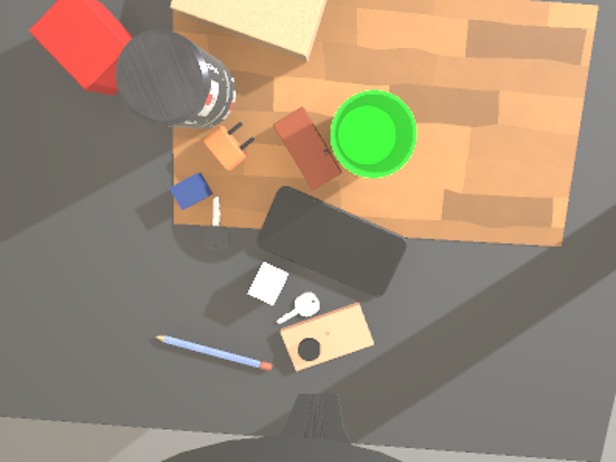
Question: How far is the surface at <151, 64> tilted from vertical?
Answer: 90°.

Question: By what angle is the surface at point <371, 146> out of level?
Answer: 0°.

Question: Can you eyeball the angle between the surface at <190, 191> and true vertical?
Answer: 90°.

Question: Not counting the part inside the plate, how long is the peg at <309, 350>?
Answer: 7 millimetres.

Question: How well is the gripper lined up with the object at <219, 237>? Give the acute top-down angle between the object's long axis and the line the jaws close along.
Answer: 85°.

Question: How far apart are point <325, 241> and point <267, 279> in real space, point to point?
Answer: 73 millimetres.

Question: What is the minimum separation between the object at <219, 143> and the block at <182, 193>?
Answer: 28 millimetres.

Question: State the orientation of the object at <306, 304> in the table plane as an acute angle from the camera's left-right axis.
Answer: 32°.

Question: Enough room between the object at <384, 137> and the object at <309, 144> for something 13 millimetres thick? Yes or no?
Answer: No.

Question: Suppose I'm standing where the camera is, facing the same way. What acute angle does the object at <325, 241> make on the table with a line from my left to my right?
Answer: 23°.

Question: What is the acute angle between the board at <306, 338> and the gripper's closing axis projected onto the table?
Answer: 19°.

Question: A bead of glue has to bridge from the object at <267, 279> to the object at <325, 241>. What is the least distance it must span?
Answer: 15 millimetres.

